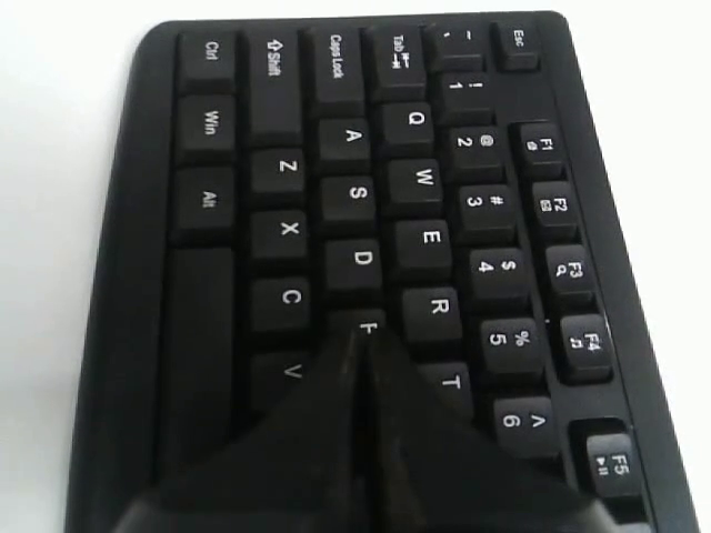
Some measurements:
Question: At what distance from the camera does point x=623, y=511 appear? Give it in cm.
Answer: 12.5 centimetres.

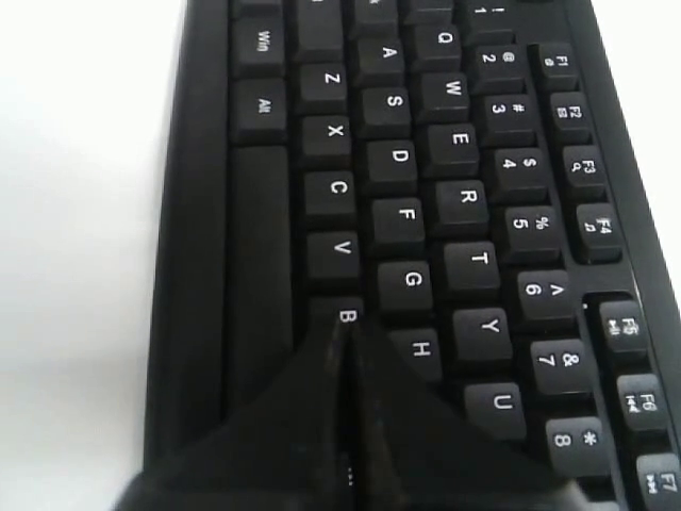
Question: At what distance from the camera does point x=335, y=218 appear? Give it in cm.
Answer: 14.9 centimetres.

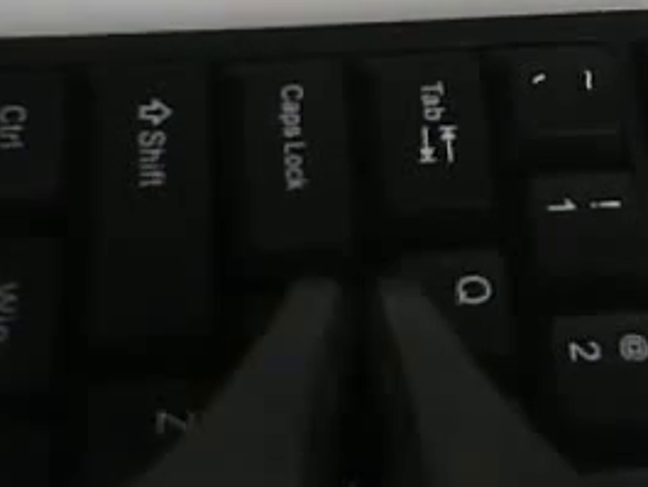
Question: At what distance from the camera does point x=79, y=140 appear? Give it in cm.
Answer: 16.0 centimetres.

